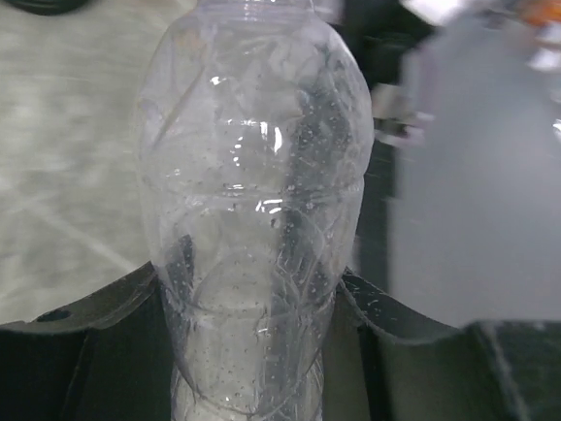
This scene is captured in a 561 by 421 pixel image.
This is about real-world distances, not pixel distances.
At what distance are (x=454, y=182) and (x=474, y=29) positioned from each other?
11.59 inches

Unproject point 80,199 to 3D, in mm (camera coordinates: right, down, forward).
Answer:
(-167, -9, 310)

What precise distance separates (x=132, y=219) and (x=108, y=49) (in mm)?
180

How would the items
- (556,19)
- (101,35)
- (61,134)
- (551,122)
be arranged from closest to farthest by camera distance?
(61,134), (101,35), (551,122), (556,19)

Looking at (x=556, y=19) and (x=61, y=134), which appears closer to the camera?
(x=61, y=134)

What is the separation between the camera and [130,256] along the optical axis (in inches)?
12.14

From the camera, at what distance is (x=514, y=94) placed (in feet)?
1.853

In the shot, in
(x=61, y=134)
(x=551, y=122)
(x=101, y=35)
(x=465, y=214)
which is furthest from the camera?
(x=551, y=122)

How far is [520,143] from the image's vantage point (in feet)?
1.735

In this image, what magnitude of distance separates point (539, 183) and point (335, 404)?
54.4 cm

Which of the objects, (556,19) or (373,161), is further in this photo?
(556,19)

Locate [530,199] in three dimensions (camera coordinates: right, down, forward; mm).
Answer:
(323, -15, 496)

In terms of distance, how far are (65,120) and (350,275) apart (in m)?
0.320

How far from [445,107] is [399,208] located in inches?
7.15

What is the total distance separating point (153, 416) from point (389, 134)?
1.356 ft

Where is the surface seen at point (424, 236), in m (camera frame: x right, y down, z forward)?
(0.155, 0.028, 0.414)

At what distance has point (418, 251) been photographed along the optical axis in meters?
0.404

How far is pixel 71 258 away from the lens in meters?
0.293

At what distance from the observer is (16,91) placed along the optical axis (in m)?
0.324

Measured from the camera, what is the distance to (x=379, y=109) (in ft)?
1.498

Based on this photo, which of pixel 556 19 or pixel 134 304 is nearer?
pixel 134 304

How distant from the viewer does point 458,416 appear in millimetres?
40

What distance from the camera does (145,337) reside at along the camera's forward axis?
86 mm
